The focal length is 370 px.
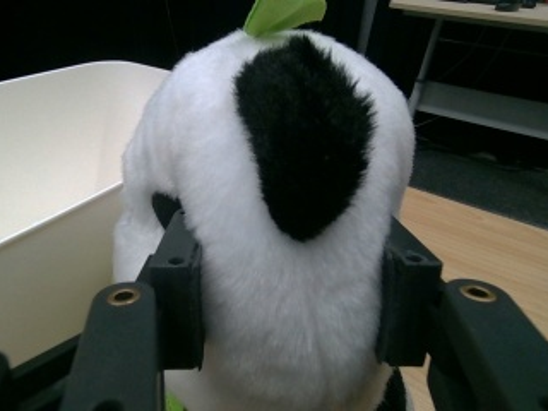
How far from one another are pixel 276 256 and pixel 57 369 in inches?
1.71

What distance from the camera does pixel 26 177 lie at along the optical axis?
0.296 meters

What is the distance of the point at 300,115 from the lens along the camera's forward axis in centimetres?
7.3

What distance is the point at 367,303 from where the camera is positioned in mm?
79

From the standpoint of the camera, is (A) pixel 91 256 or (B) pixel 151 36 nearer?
(A) pixel 91 256

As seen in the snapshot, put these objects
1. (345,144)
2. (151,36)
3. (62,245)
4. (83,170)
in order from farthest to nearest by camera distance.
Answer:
(151,36)
(83,170)
(62,245)
(345,144)

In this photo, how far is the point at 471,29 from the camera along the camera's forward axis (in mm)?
1665

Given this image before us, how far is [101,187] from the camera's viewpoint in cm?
35.2

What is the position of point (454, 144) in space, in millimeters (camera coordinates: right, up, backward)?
(991, 335, -2112)

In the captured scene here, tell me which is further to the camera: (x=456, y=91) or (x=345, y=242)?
(x=456, y=91)

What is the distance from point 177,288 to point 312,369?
3.1 centimetres

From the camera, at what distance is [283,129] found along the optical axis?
0.073 m

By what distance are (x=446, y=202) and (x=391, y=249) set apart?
42.0 cm

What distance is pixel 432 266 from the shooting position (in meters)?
0.073

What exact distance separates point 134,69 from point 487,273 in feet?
1.254

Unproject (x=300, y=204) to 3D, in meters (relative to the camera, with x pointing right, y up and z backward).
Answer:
(0.005, 0.000, -0.075)

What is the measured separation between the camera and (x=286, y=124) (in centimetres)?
7.3

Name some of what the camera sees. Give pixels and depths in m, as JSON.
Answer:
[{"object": "panda", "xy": [290, 214], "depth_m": 0.075}]
